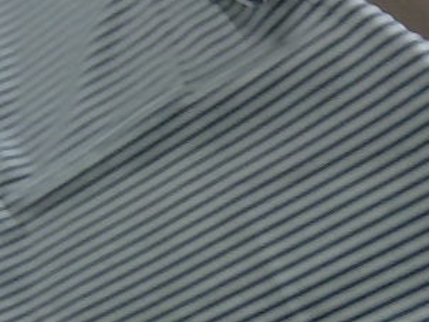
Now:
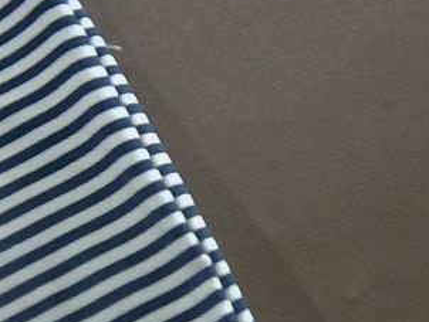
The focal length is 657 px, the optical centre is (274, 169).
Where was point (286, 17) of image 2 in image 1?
out of view
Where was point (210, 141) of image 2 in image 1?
out of view
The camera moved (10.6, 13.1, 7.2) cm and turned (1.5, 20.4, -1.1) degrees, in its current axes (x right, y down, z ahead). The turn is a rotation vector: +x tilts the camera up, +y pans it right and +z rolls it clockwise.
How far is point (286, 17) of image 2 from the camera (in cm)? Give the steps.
In image 1: out of view, so can't triangulate
Depth ≈ 17.9 cm
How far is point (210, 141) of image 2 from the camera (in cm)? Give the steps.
In image 1: out of view, so can't triangulate
Depth ≈ 17.4 cm
